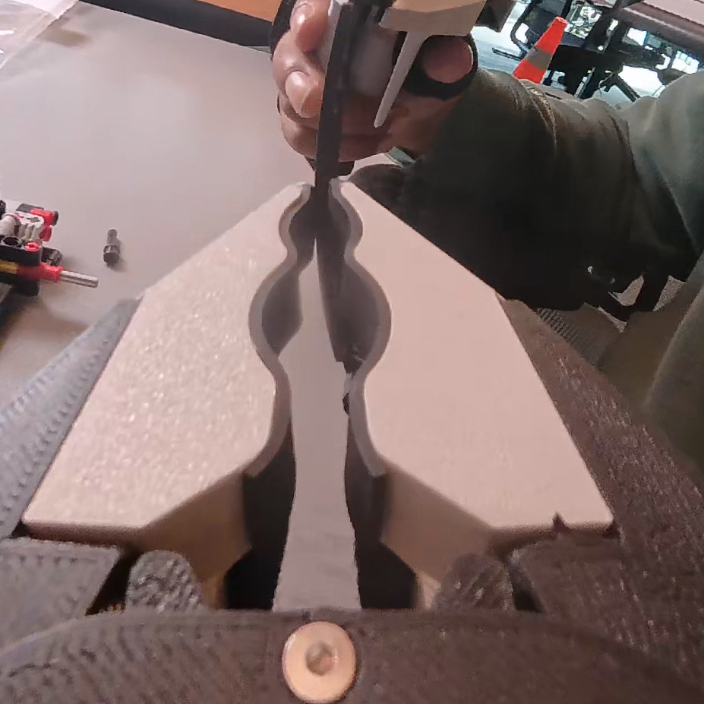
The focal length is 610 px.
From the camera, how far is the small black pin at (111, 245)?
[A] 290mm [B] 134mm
A
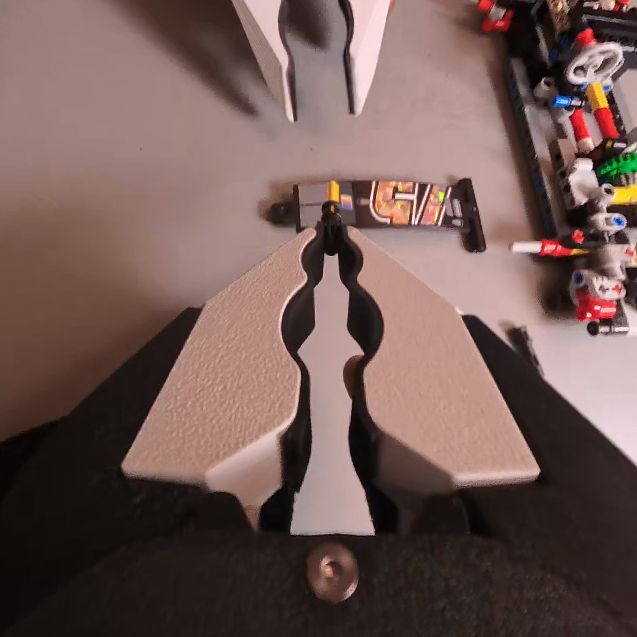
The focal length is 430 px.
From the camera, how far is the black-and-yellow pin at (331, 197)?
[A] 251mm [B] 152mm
B
